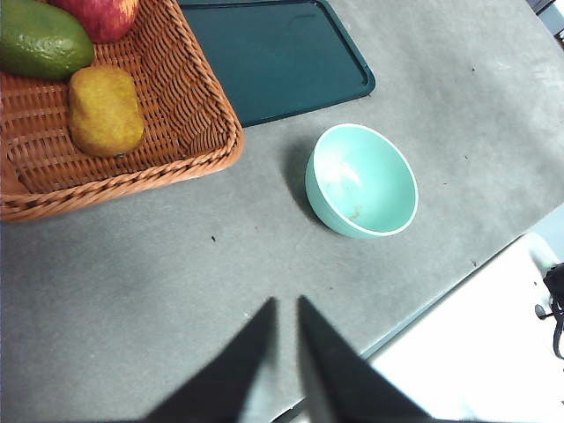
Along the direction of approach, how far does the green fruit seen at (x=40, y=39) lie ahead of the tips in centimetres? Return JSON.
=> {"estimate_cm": 21}
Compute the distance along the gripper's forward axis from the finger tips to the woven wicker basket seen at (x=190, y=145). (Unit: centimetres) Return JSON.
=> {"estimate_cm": 25}
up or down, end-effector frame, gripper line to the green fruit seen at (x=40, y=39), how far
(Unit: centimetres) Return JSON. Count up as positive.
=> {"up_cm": 9}
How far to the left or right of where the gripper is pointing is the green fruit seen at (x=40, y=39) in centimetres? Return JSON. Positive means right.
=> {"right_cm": -18}
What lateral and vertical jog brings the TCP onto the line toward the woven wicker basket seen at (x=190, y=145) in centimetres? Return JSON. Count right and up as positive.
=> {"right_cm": -9, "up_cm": 0}
